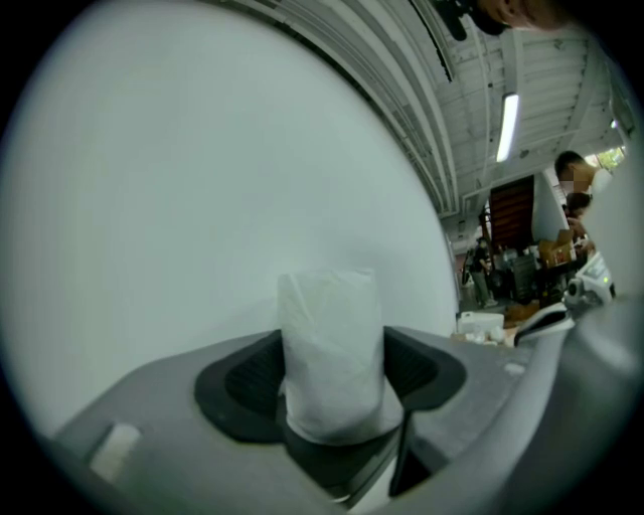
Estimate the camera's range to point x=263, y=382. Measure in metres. 0.074
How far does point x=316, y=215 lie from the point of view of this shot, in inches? 7.8
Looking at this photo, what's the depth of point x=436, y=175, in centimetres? 190.7
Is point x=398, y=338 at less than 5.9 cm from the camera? No.
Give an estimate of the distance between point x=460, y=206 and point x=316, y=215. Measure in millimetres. 3955
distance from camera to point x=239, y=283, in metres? 0.113
